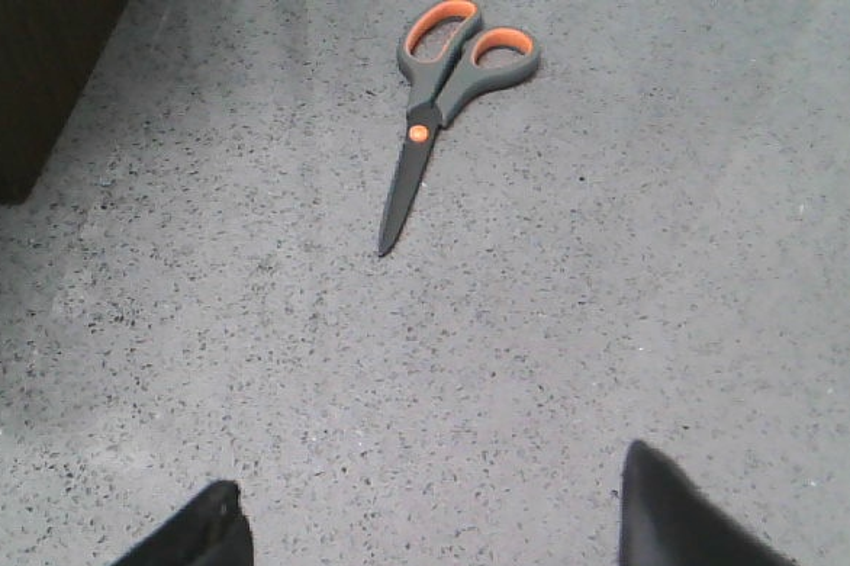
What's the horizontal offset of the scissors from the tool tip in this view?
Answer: 0.7 centimetres right
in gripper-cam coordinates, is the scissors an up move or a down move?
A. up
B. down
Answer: A
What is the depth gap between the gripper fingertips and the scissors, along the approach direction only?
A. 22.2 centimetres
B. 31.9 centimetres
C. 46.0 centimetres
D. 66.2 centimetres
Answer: B
